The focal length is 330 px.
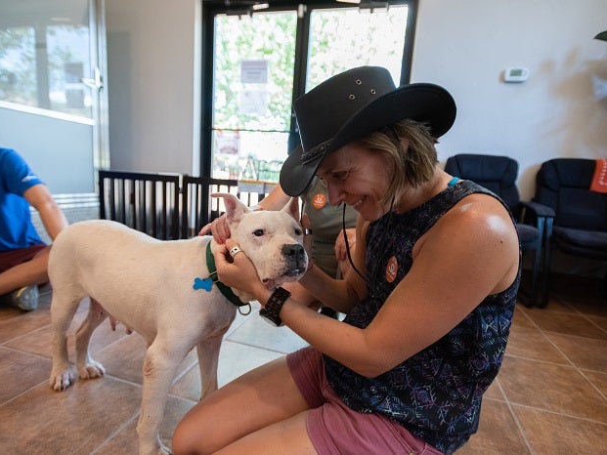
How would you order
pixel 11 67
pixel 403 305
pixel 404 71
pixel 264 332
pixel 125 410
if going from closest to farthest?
pixel 403 305 < pixel 125 410 < pixel 264 332 < pixel 11 67 < pixel 404 71

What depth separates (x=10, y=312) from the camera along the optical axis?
2.08 metres

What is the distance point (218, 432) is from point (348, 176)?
0.80m

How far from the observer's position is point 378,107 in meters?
0.66

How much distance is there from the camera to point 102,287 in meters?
1.20

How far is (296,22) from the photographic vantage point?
361cm

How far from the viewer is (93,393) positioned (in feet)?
4.59

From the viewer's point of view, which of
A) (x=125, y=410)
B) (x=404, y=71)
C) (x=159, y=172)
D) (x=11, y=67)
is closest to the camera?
(x=125, y=410)

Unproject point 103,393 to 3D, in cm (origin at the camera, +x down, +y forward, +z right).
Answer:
(69, 141, -83)

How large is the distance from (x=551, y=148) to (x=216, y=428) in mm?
3610

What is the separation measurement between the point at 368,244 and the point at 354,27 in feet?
10.9

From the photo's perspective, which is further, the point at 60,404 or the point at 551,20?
the point at 551,20

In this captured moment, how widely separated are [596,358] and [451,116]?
2.14m

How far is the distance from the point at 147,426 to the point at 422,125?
1.17m

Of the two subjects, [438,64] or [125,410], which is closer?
[125,410]

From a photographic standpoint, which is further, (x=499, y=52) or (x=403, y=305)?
(x=499, y=52)

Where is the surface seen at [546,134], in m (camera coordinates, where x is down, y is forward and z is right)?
(-0.88, 3.04, 2.31)

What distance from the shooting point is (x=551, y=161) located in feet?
9.80

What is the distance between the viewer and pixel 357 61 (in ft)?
11.5

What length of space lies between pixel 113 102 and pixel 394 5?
3.41m

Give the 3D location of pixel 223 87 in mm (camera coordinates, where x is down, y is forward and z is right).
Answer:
(-1665, 3966, -943)

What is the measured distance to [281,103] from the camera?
12.5 ft

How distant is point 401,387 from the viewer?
2.54 feet
